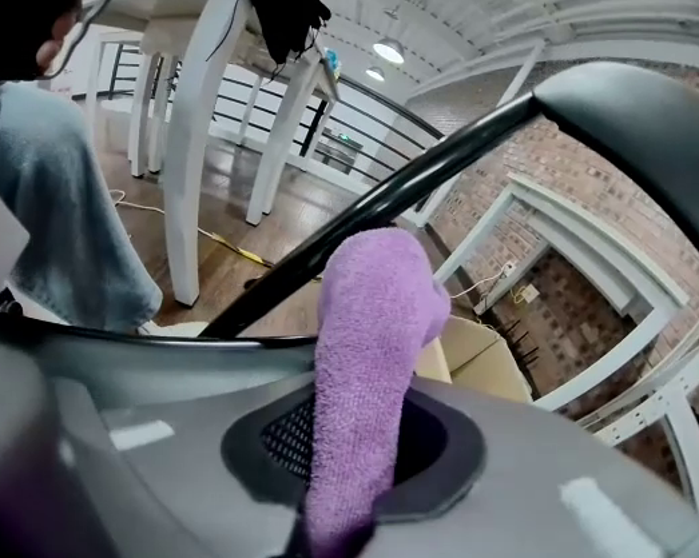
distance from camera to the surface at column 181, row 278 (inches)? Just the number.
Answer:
16
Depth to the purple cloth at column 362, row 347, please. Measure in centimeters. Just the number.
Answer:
6
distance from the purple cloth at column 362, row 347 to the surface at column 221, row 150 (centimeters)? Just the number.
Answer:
202
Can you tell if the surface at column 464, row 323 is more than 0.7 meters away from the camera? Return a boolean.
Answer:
false
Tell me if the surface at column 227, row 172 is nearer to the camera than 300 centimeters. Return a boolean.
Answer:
true
